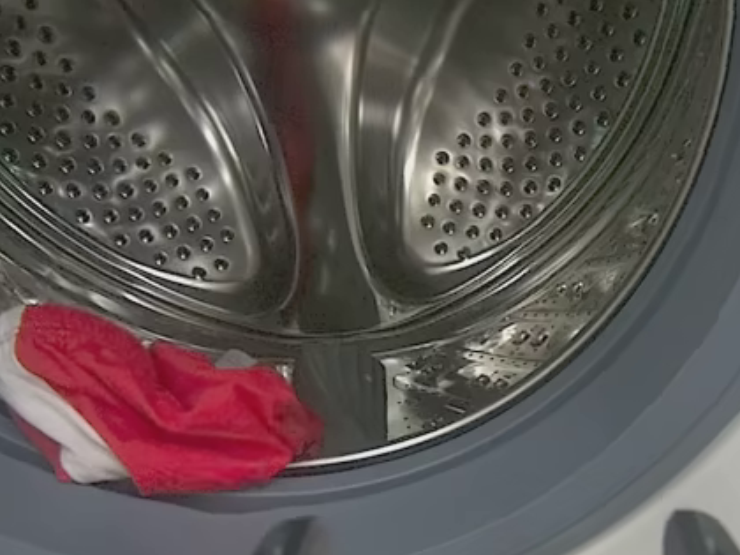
> camera to the spot at pixel [582, 469] distance pls
~252 millimeters.
> Tell me which of the spot at pixel [462, 474] and the spot at pixel [691, 244] is more distant from the lens.
The spot at pixel [462, 474].
> How much distance separates the camera from the spot at pixel [20, 444]?
~294 millimeters.
> From where this photo was taken, how far away is the spot at pixel [640, 273]?
~270 millimeters.
> From the camera, how far is the spot at pixel [473, 510]?
~268 millimeters.
> Checking: how far is the spot at pixel [654, 497] from my camera right now?
~259 millimeters.
